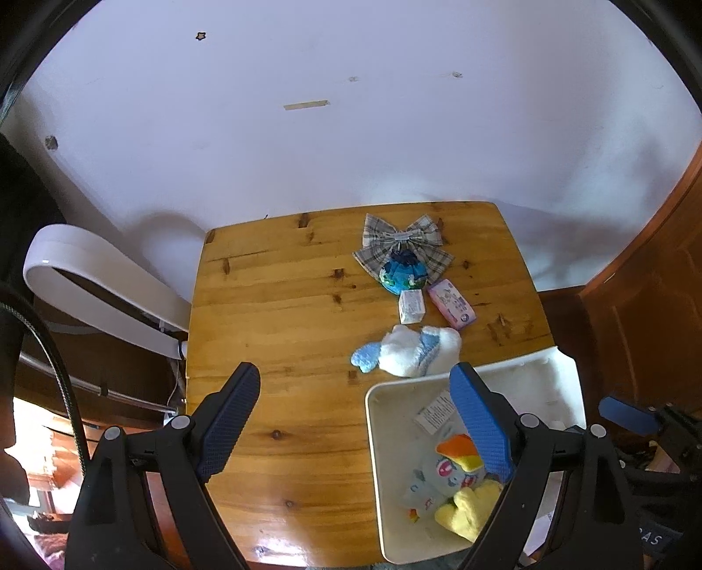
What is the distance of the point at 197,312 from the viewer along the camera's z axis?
42.7 cm

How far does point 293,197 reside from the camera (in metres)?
0.516

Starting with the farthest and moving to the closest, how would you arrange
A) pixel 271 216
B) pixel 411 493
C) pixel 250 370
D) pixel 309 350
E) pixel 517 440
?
pixel 271 216 → pixel 309 350 → pixel 411 493 → pixel 250 370 → pixel 517 440

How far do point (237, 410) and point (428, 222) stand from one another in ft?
1.672

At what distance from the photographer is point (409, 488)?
286 mm

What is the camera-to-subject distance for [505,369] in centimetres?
36.4

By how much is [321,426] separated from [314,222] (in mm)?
370

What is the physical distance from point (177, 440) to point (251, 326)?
37.3cm

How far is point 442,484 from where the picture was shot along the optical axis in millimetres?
285

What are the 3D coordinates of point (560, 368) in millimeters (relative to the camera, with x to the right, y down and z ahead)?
(331, 114, 315)

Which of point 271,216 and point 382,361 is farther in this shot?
point 271,216

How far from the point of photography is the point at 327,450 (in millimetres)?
326

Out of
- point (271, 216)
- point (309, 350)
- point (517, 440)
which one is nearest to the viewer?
point (517, 440)

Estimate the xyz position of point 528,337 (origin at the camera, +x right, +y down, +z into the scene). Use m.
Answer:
(0.318, 0.074, 0.400)

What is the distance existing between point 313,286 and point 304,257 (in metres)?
0.062

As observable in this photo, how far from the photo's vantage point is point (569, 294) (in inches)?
42.61

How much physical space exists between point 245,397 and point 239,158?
0.445 m

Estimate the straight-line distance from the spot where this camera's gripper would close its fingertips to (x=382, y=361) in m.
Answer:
0.247

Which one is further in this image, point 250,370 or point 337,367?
point 337,367

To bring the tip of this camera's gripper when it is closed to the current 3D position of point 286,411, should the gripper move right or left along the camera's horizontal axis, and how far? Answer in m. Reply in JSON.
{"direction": "left", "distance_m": 0.089}

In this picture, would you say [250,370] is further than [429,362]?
No

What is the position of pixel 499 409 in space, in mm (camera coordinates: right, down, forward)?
(51, 39, 76)

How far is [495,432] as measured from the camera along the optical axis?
0.069 metres

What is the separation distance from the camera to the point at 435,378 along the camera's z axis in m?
0.328

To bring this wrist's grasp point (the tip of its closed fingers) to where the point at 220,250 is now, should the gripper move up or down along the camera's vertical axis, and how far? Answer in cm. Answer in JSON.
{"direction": "up", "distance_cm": 12.5}

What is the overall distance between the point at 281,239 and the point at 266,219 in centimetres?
6.9

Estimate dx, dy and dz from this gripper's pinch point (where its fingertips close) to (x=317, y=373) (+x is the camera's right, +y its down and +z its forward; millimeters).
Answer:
(-46, 78, 248)
